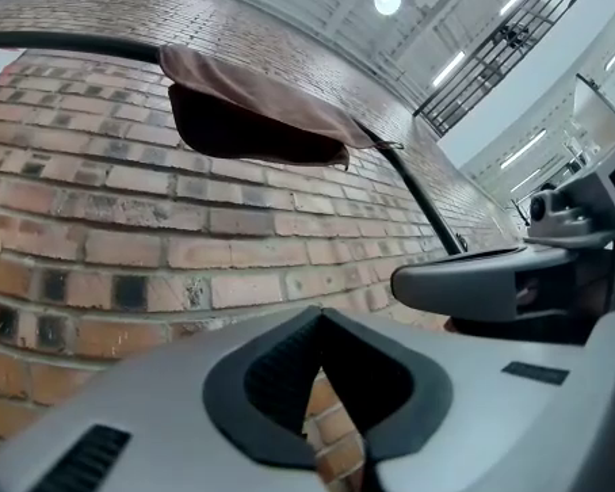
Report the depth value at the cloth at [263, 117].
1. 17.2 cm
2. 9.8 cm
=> 1
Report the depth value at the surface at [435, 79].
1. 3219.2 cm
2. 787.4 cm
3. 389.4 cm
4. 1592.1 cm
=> 3
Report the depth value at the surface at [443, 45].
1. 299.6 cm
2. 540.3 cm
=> 1
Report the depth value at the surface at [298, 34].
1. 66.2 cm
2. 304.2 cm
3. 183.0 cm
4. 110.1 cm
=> 3
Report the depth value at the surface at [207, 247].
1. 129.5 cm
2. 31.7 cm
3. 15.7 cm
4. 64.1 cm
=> 2
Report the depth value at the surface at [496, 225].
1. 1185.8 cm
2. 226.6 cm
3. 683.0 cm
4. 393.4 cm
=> 2
